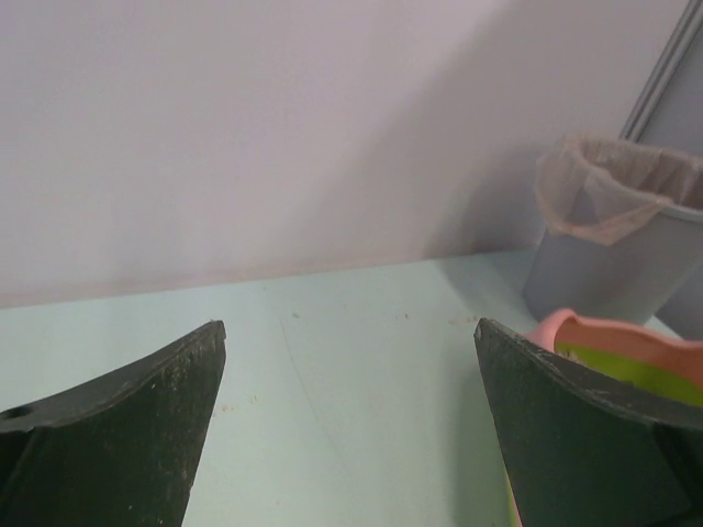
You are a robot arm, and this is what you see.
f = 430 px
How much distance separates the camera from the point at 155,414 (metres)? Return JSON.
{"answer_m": 0.094}
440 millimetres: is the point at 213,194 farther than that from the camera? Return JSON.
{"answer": true}
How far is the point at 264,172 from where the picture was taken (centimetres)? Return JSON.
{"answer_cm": 63.7}
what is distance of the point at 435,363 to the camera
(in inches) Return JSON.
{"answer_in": 23.7}
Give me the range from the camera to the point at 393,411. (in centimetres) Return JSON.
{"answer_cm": 53.3}
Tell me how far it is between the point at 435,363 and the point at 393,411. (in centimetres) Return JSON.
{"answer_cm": 10.5}
